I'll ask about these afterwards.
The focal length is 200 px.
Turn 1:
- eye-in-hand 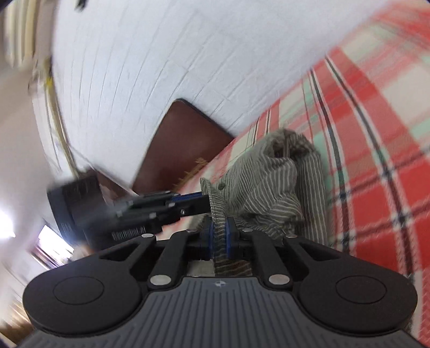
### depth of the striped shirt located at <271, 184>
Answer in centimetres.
Roughly 14.8 centimetres from the viewpoint.

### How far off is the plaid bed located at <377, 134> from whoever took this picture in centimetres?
Close to 14.8 centimetres.

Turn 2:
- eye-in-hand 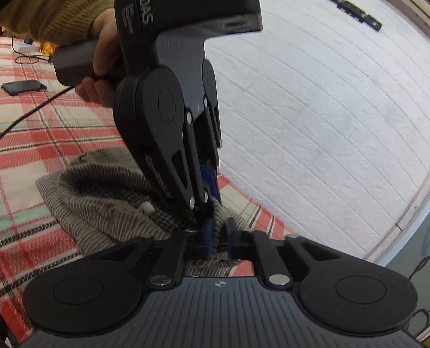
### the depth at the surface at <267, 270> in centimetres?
6.1 centimetres from the camera.

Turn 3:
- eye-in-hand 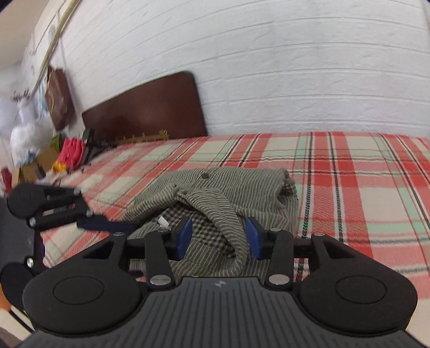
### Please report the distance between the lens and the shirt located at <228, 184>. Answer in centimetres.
Its depth is about 24.8 centimetres.

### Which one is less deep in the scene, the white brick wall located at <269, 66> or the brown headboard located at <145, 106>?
Should be the white brick wall.

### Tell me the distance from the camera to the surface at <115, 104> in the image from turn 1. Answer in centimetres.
75.2 centimetres.

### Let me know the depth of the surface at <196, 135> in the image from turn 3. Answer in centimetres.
Around 71.3 centimetres.

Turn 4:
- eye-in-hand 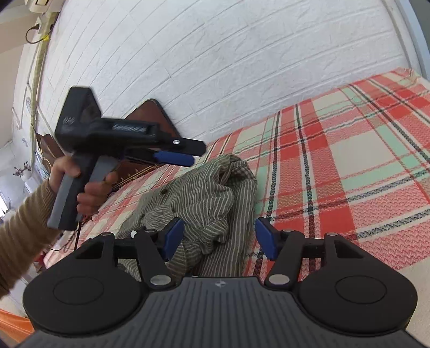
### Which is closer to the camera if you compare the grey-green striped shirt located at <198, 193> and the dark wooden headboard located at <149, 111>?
Pretty sure it's the grey-green striped shirt.

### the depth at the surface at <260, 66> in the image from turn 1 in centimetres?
47.6 centimetres.

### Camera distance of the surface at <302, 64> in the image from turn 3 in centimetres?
It's 45.6 centimetres away.

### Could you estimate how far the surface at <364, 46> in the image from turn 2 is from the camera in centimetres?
42.5 centimetres or so.

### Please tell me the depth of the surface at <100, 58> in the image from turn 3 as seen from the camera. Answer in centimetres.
73.5 centimetres or so.

